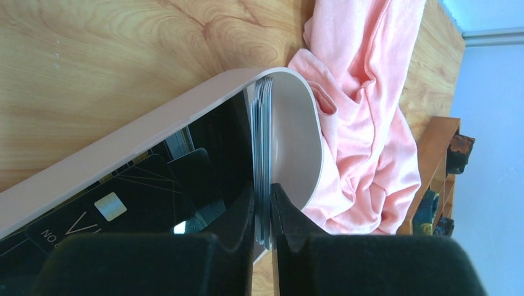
### How far left or right of the fingertips is the oval beige tray @ 296,129? Reply in plain English.
The left/right gap between the gripper fingers and the oval beige tray @ 296,129 measures 2.0 cm right.

### Along the approach axis only, how far from the fingertips to the oval beige tray @ 296,129? Reply in plain English.
To be level with the oval beige tray @ 296,129, the gripper must still advance 4.5 cm.

